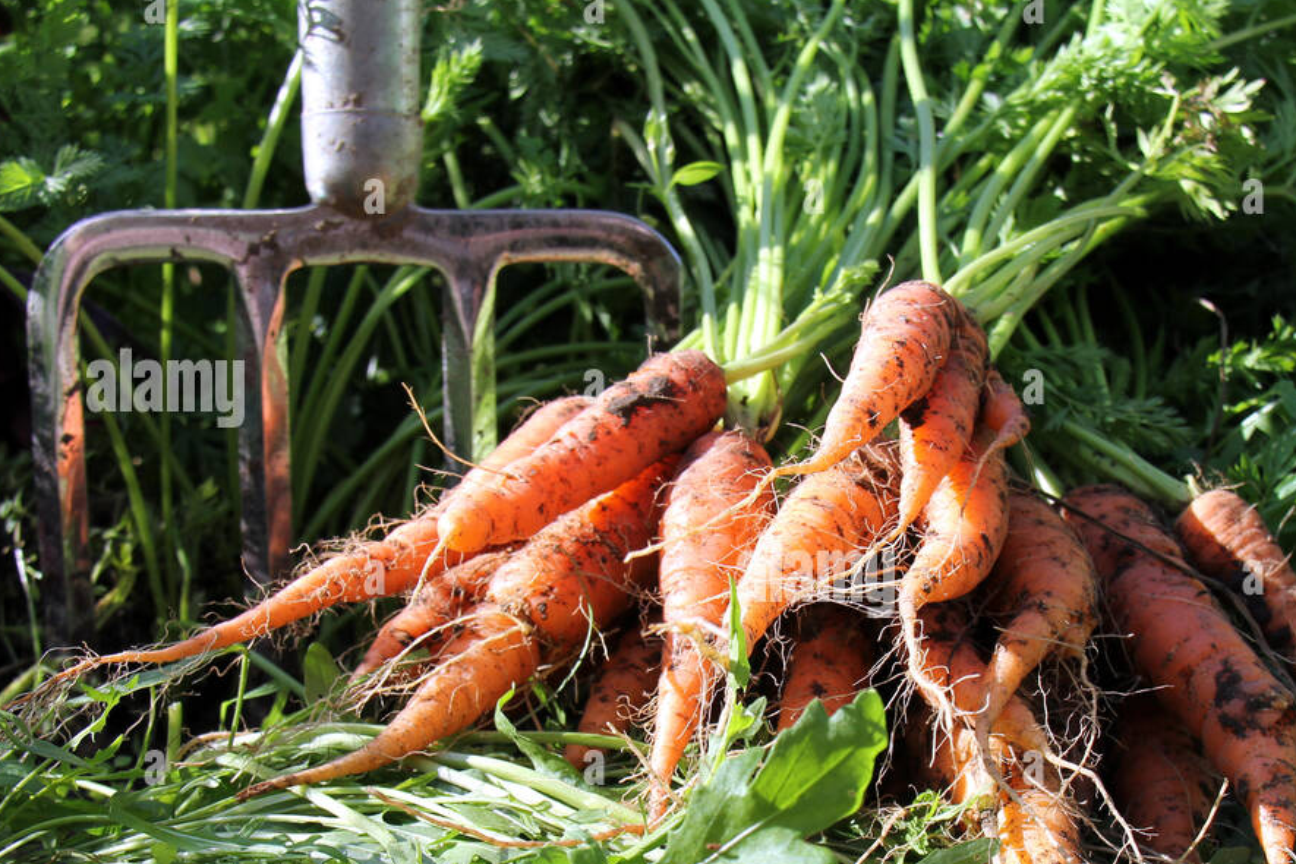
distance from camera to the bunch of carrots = 55.0 centimeters.
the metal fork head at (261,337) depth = 64.2 centimeters.
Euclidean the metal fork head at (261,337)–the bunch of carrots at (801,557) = 19.9 centimeters.
